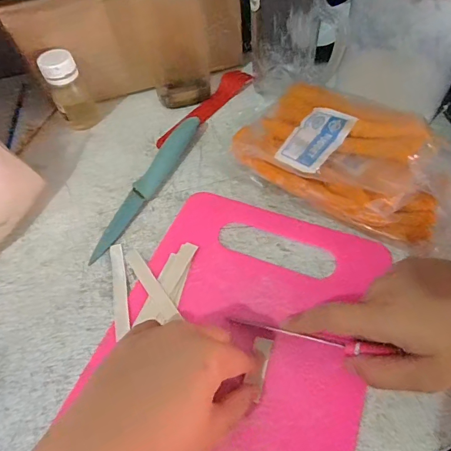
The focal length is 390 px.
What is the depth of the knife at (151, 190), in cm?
36.9
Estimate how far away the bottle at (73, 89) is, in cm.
39.6
